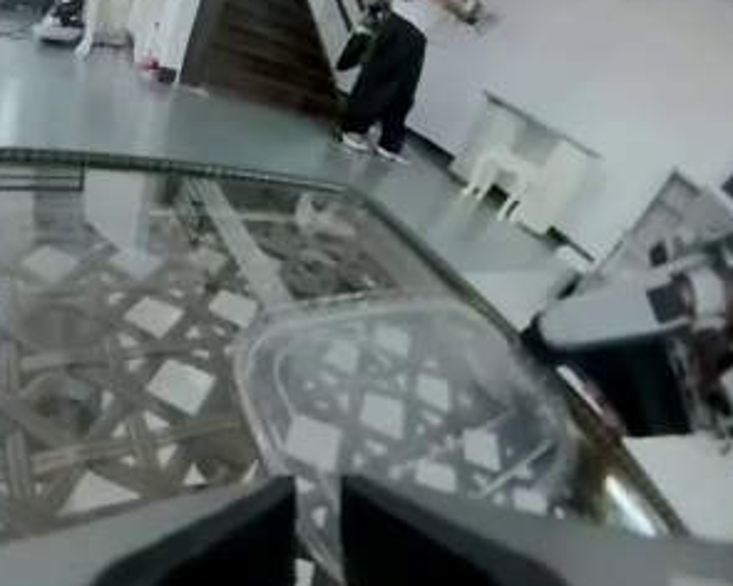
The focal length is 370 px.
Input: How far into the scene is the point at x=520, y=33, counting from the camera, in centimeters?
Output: 289.5
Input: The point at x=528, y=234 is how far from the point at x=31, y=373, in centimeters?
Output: 294.3
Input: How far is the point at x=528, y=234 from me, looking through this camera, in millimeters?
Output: 2699
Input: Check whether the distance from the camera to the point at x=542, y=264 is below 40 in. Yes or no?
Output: No.
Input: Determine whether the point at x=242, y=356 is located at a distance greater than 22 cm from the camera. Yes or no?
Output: No.
